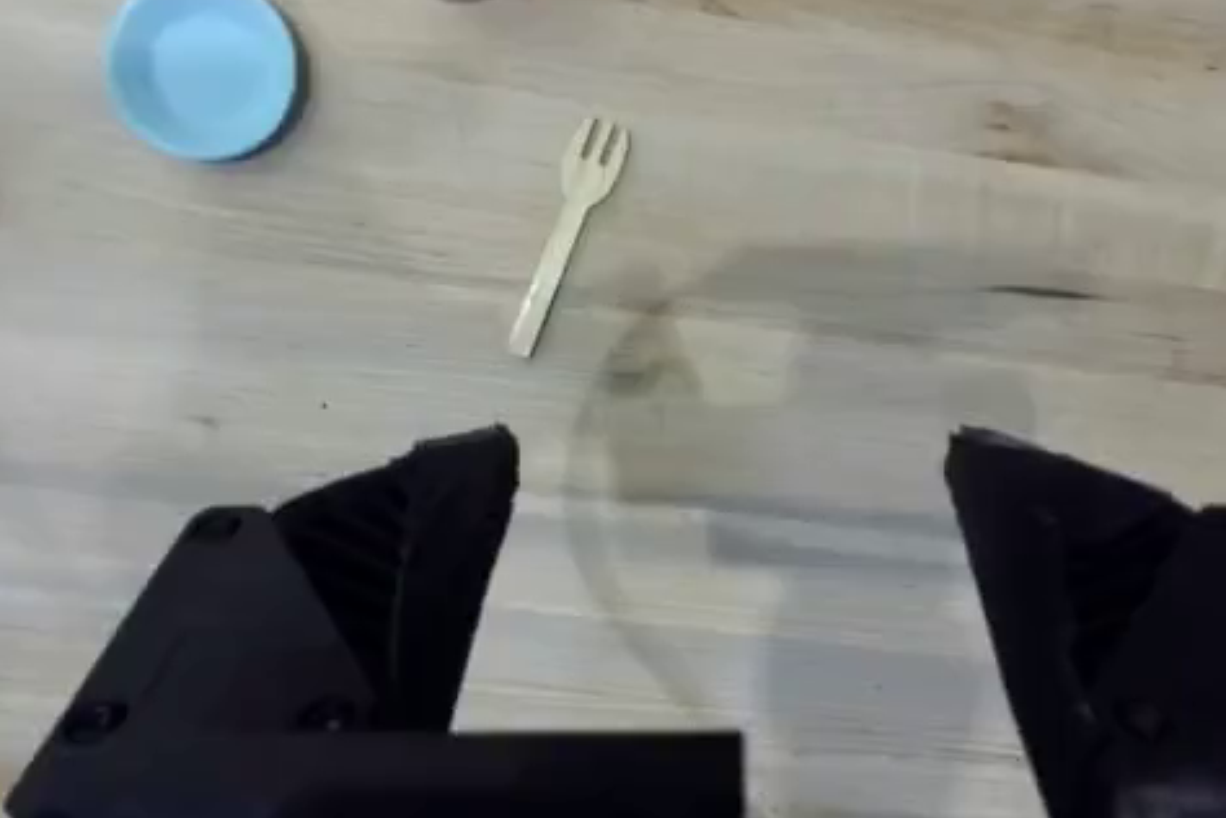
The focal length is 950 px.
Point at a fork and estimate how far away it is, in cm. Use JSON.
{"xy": [567, 239], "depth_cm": 42.7}
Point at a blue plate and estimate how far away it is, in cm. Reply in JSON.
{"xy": [203, 68], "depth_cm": 41.2}
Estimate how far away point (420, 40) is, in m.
0.42
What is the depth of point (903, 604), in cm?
45.4
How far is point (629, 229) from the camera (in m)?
0.43
